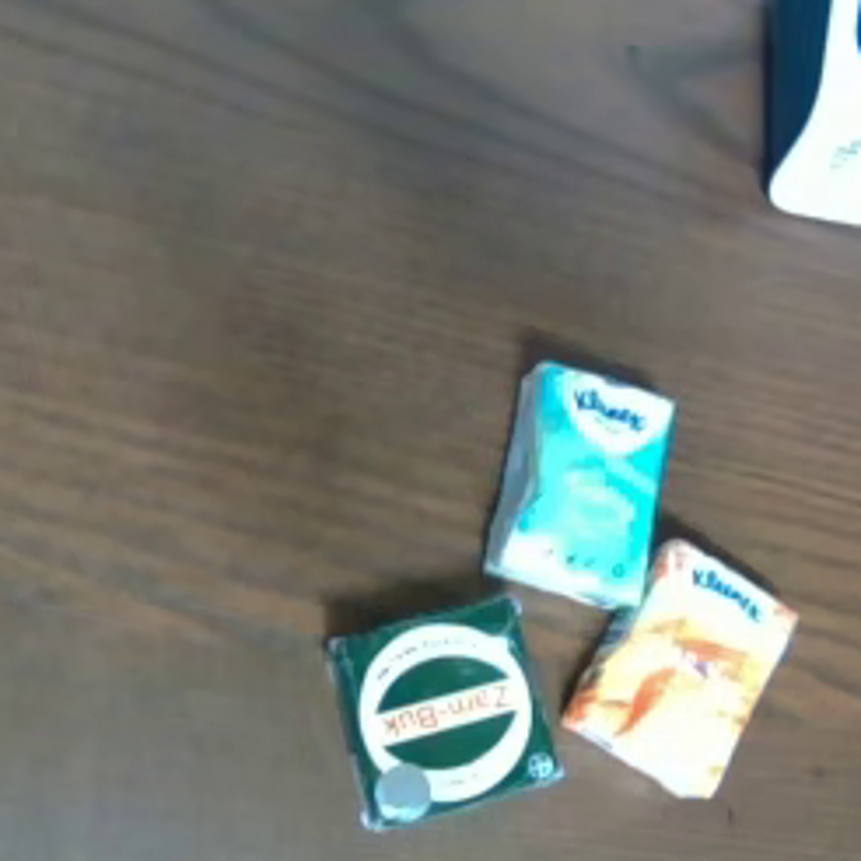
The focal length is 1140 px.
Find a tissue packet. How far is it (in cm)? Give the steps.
Pixel: (586, 463)
Edges: (559, 594), (606, 378)
Span in pixels = √((606 − 559)² + (594 − 378)²) = 221 px
Real span ≈ 7.6 cm
Distance = focal length × real span ÷ span in pixels = 1140 × 7.6 ÷ 221 = 39.2 cm
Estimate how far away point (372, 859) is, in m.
0.372
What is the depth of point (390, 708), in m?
0.357
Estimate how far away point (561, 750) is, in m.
0.393
